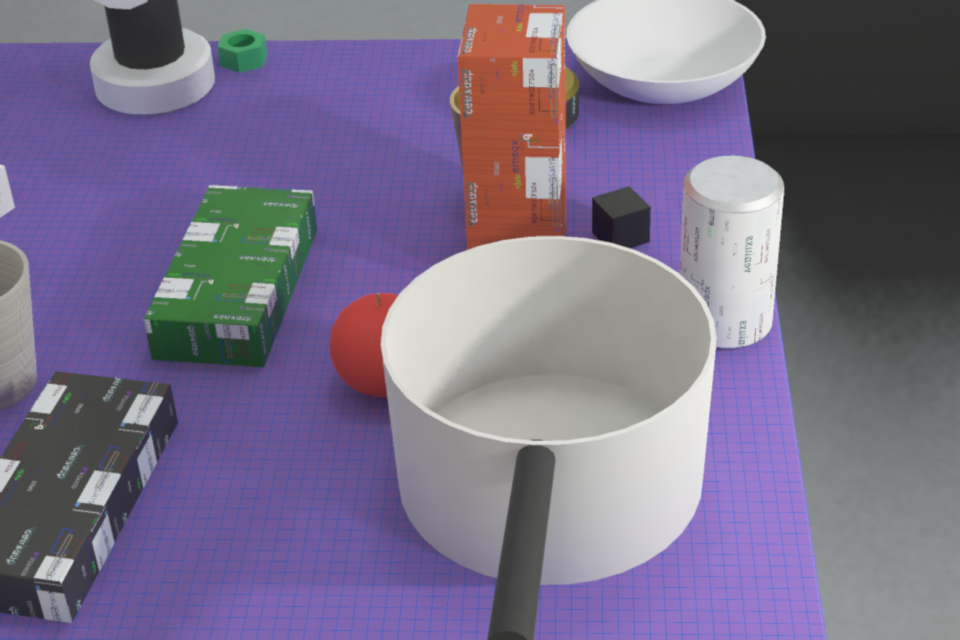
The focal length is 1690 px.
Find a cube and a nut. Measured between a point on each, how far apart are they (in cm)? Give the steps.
Cube: pixel (621, 218), depth ≈ 125.3 cm
Nut: pixel (242, 50), depth ≈ 149.7 cm
Difference across the image ≈ 35.5 cm
Depth difference = 149.7 − 125.3 = 24.4 cm
Total distance = √(difference across the image² + depth difference²) = √(35.5² + 24.4²) = 43.1 cm
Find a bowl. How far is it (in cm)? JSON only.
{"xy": [665, 46], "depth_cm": 150.3}
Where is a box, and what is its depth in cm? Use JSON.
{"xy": [74, 486], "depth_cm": 103.8}
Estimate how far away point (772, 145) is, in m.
2.947
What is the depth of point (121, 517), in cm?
105.4
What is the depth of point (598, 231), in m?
1.281
